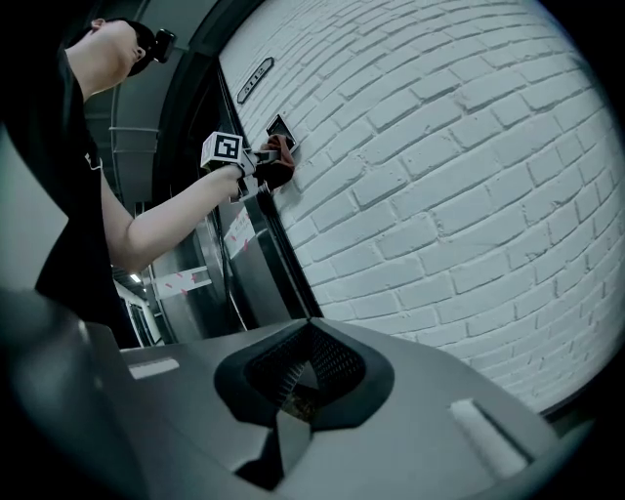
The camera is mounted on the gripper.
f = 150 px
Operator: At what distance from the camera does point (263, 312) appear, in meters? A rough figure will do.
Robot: Depth: 0.98m.
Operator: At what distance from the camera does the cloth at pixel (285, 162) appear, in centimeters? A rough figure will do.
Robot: Around 35cm.
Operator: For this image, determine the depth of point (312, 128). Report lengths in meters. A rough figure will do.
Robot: Point (312, 128) sits about 0.34m away.
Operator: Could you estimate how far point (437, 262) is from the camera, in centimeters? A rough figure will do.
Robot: 24cm, roughly.
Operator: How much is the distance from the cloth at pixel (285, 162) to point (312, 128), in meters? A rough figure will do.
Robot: 0.12m or so.
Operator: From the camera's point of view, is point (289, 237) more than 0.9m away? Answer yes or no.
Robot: No
